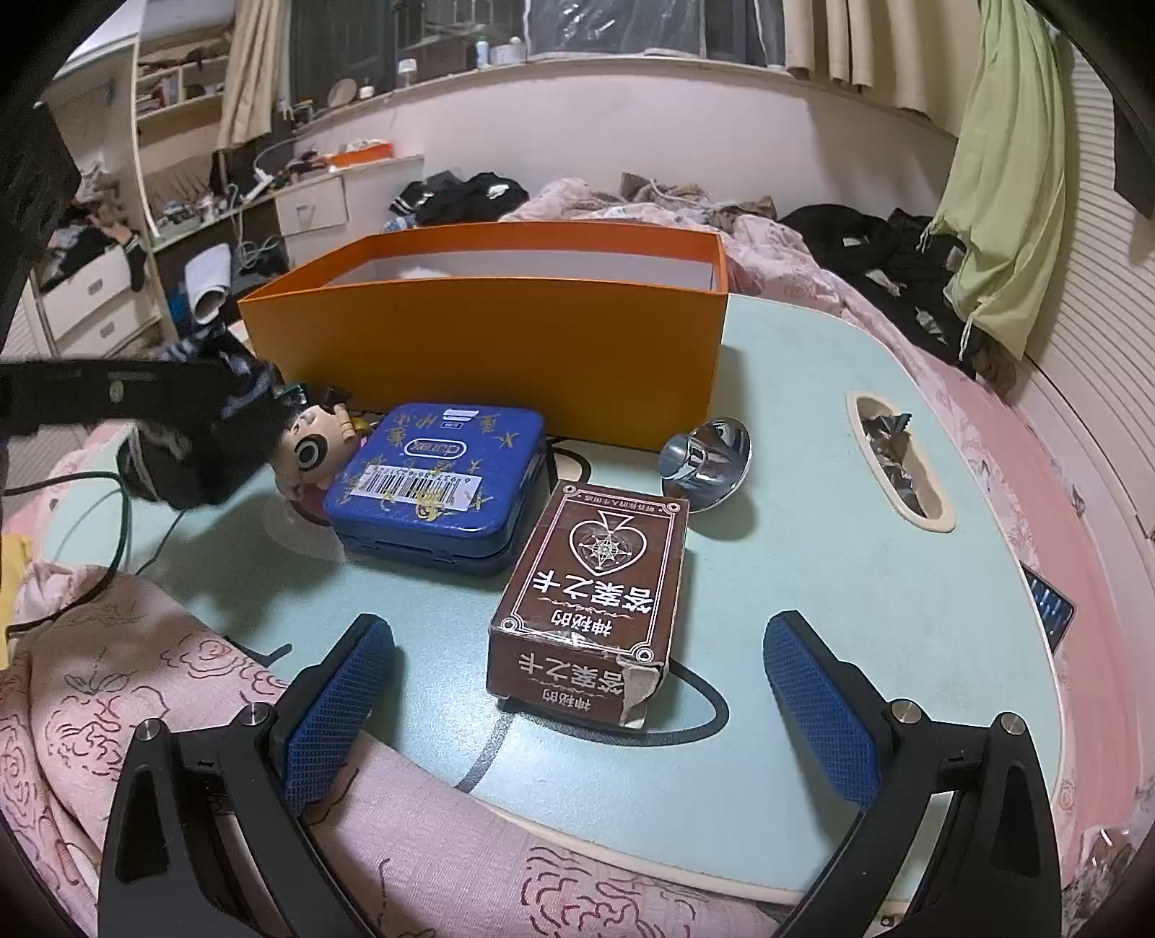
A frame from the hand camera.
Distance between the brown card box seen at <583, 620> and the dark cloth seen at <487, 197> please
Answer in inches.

It comes to 54.5 inches.

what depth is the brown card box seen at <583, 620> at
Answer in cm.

Depth: 9.6 centimeters.

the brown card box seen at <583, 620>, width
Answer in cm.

The brown card box seen at <583, 620>: about 4.0 centimeters.

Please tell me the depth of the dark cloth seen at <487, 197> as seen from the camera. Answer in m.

That's 1.103 meters.

